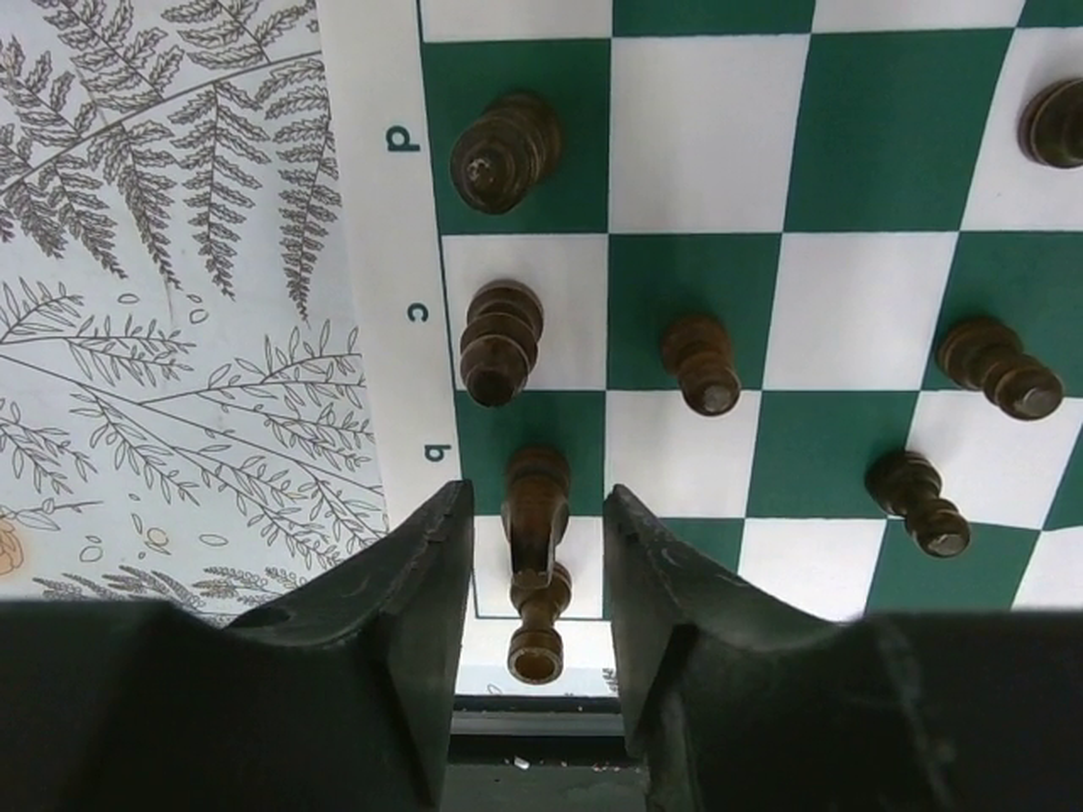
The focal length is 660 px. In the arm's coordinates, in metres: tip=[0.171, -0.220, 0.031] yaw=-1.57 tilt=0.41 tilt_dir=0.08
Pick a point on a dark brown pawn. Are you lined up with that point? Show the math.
Dark brown pawn: at (505, 153)
Where the gripper would land: (535, 497)
Error right in the image ≈ -0.004 m
Error up in the image ≈ 0.074 m
Image right, in the arm's axes = (cos(yaw), sin(yaw)) = (cos(-1.57), sin(-1.57)) = (0.001, -1.000)
Image up, in the arm's axes = (-sin(yaw), cos(yaw)) = (1.000, 0.001)
Move = error right × image right + error up × image up = -0.004 × (0.001, -1.000) + 0.074 × (1.000, 0.001) = (0.074, 0.004) m
New position = tip + move = (0.171, -0.220) + (0.074, 0.004) = (0.245, -0.216) m
Distance to move = √(0.074² + 0.004²) = 0.074 m
Lined up (within 0.02 m)? 0.074 ≥ 0.02, so no
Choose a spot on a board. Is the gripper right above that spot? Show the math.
Board: at (799, 170)
Where the gripper would land: (535, 497)
Error right in the image ≈ 0.053 m
Error up in the image ≈ 0.069 m
Image right, in the arm's axes = (cos(yaw), sin(yaw)) = (cos(-1.57), sin(-1.57)) = (0.001, -1.000)
Image up, in the arm's axes = (-sin(yaw), cos(yaw)) = (1.000, 0.001)
Move = error right × image right + error up × image up = 0.053 × (0.001, -1.000) + 0.069 × (1.000, 0.001) = (0.069, -0.053) m
New position = tip + move = (0.171, -0.220) + (0.069, -0.053) = (0.240, -0.273) m
Distance to move = √(0.069² + (-0.053)²) = 0.087 m
Lined up (within 0.02 m)? 0.087 ≥ 0.02, so no
